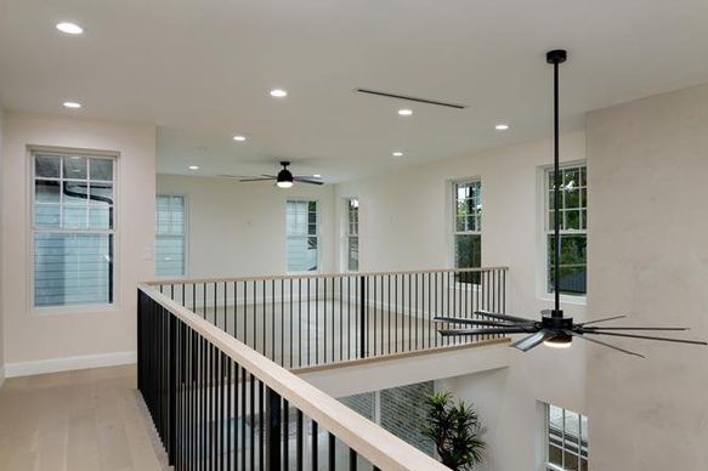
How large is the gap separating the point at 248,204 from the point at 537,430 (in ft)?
22.5

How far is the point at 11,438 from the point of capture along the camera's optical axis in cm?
354

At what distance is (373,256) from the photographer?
976 cm

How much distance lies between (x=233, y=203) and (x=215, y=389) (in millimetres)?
8349

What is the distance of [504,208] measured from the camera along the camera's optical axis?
21.8ft

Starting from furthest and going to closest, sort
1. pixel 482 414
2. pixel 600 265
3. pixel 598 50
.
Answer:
pixel 482 414, pixel 600 265, pixel 598 50

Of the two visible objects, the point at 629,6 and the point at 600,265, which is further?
the point at 600,265

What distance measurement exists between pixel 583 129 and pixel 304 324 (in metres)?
5.08

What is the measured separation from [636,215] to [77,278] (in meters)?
5.61

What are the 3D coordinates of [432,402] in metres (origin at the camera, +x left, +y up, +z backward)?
(-1.14, -2.38, -7.06)

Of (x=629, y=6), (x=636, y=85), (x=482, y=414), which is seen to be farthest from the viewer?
(x=482, y=414)

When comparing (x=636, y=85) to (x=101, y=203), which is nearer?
(x=636, y=85)

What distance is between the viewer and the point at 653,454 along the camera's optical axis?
13.5ft

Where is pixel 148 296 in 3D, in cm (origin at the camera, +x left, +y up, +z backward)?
(145, -44, -371)

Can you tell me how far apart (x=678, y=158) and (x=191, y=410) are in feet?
13.5

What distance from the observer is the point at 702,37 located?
2987 mm

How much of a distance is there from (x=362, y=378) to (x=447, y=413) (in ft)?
7.34

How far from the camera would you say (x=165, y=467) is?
305 centimetres

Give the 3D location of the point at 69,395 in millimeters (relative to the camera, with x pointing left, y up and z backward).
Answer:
(2417, -1374, -4492)

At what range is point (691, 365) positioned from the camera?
3890 mm

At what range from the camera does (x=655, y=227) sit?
166 inches

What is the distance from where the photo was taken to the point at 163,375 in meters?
3.29

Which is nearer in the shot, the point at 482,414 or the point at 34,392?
the point at 34,392
